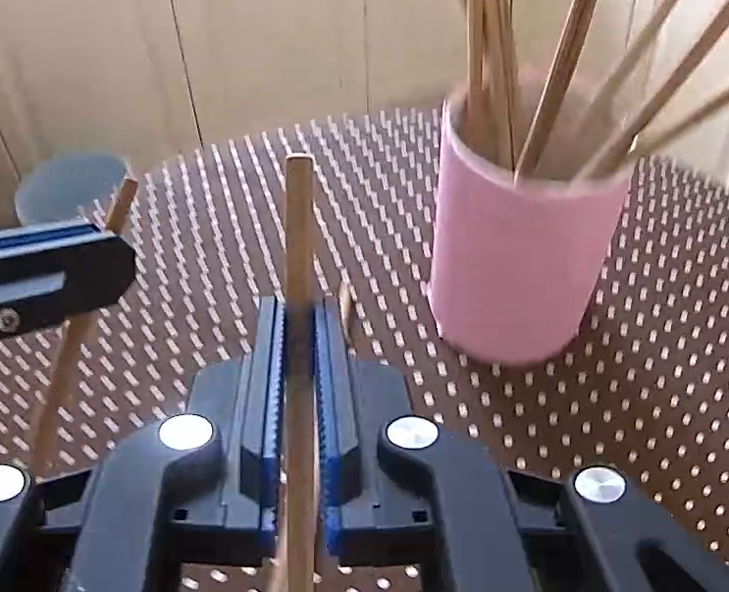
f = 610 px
Weighing the spot at pixel (510, 250) against the spot at pixel (76, 126) for camera distance, the nearer is the spot at pixel (510, 250).
From the camera's viewpoint, the farther of the spot at pixel (449, 494) and the spot at pixel (714, 135) is the spot at pixel (714, 135).
From the spot at pixel (76, 126) to the spot at pixel (510, 250) it is one hundred fourteen centimetres.
The depth of the spot at pixel (152, 20) is one hundred two centimetres.
In the real scene, the spot at pixel (187, 8) and the spot at pixel (714, 135) are separated by one hundred nine centimetres, point to point.
